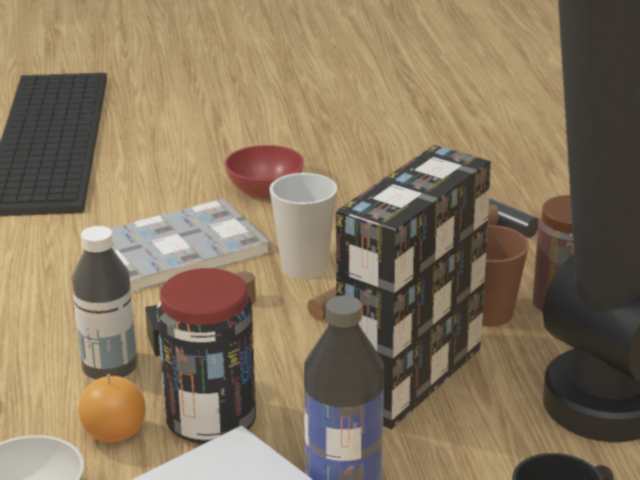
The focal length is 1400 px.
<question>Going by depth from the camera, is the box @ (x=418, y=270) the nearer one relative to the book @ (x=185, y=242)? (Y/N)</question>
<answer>Y</answer>
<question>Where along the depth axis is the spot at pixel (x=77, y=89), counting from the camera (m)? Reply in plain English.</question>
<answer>The camera is 2.07 m from the spot at pixel (x=77, y=89).</answer>
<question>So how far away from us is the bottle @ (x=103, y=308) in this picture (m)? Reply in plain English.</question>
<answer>It's about 1.40 m away.</answer>
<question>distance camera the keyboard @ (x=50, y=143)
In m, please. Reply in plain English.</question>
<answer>Approximately 1.91 m.</answer>
